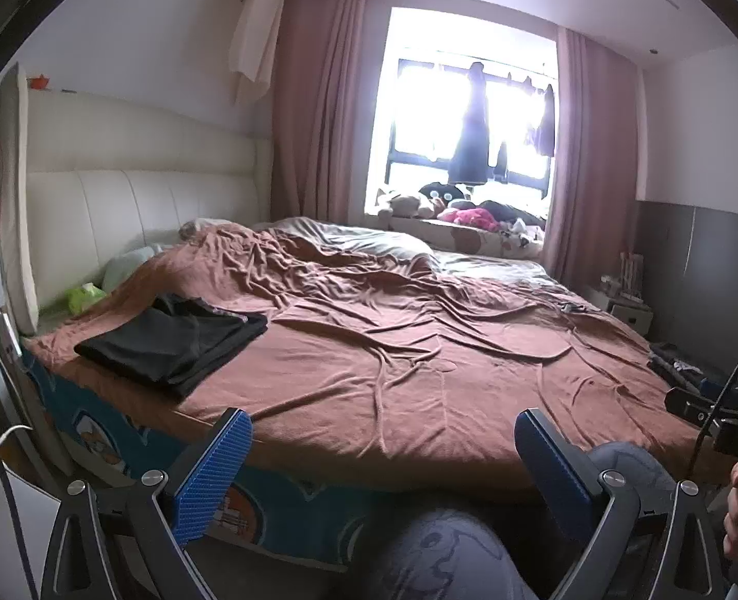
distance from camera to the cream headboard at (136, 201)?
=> Close to 80.8 cm.
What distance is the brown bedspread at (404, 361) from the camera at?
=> It's 56.0 cm away.
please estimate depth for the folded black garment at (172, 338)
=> Estimated at 47.2 cm.
